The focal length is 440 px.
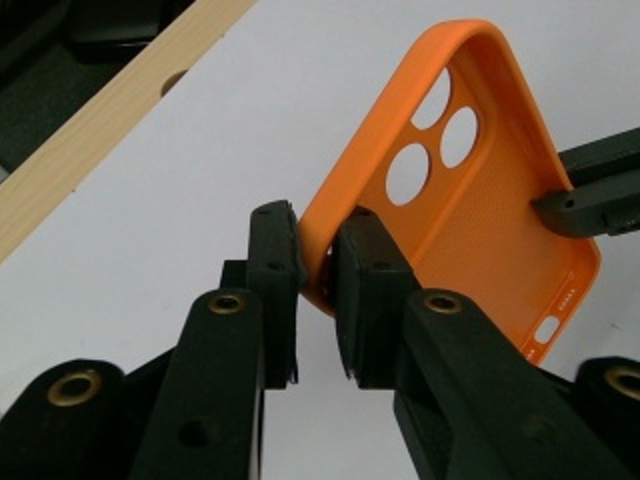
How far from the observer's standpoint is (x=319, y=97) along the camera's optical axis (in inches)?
14.25

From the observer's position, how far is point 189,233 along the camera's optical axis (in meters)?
0.317

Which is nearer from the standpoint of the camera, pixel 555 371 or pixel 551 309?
pixel 551 309

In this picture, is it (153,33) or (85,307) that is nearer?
(85,307)

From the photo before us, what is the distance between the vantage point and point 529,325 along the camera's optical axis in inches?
8.11

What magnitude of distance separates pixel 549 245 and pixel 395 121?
11.4 centimetres

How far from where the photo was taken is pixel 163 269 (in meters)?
0.306

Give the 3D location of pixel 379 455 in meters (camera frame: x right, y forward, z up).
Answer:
(0.032, 0.240, -0.118)

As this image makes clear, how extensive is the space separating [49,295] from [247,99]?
0.223 meters

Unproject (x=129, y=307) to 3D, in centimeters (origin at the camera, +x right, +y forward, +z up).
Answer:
(-13.5, 29.5, -4.7)

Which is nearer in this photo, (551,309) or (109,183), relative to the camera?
(551,309)

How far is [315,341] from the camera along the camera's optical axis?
0.272m

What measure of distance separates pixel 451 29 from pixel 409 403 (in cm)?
8.3

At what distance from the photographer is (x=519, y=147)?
149mm

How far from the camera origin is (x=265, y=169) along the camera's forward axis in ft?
1.100

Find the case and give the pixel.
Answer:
[479, 231]

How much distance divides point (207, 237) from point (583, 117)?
28.3 cm

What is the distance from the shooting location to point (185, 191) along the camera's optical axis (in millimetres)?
335
